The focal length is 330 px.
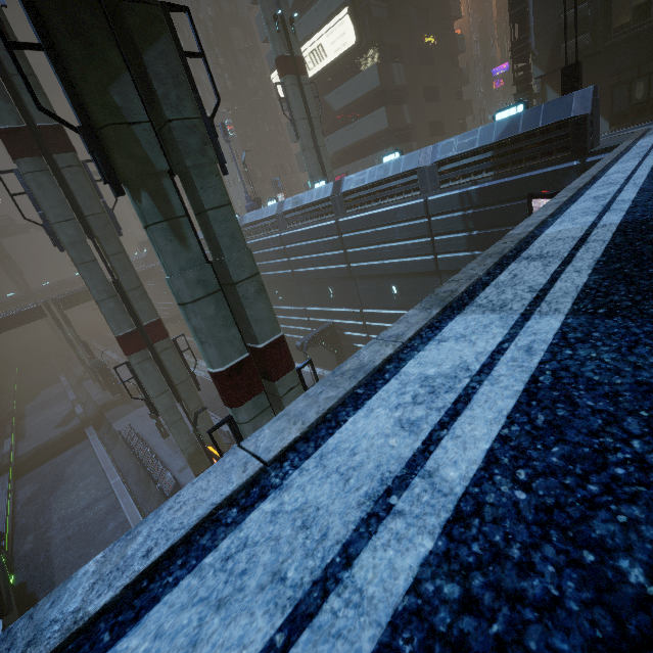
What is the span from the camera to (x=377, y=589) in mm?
974

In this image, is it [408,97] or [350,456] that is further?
[408,97]

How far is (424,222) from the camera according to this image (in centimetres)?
1610

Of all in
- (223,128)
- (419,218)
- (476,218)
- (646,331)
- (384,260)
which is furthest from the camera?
(223,128)

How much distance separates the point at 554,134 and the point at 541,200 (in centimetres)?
223

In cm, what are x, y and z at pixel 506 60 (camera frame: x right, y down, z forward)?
(2712, -4006, 4934)

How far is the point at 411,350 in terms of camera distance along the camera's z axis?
90.1 inches

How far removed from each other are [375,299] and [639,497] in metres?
20.2

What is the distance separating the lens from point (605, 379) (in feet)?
4.83

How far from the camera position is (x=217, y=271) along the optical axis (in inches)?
329

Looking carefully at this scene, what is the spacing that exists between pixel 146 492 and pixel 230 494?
83.5 ft

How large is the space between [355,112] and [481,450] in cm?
3493

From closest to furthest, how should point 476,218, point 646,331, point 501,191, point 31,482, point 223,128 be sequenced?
point 646,331, point 501,191, point 476,218, point 223,128, point 31,482

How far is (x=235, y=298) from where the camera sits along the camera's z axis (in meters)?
8.35

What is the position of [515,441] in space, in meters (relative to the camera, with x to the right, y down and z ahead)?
(0.76, 0.46, 1.31)

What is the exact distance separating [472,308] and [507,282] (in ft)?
1.71

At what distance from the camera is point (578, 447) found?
1206mm

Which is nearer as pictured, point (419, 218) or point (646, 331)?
point (646, 331)

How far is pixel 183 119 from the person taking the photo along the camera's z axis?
6976 millimetres

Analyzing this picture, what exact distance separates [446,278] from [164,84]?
46.4 ft

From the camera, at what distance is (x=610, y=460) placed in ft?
3.69

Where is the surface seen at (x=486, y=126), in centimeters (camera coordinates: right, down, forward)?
(660, -824, 1346)

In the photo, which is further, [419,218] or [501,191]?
[419,218]
